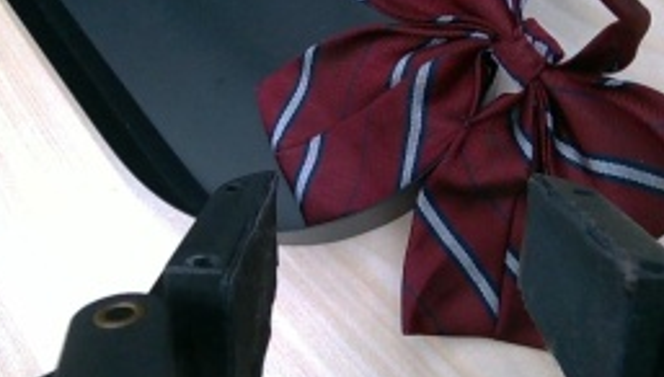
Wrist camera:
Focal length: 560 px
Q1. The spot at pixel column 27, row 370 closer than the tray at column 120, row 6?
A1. yes

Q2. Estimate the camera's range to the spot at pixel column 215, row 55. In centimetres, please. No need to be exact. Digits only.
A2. 24

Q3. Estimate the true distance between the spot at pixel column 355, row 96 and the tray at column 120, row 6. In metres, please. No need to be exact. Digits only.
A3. 0.13

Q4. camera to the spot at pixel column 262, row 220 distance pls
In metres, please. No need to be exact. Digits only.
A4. 0.09

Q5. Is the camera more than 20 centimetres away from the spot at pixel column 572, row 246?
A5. no

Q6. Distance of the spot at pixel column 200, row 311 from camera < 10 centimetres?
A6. yes

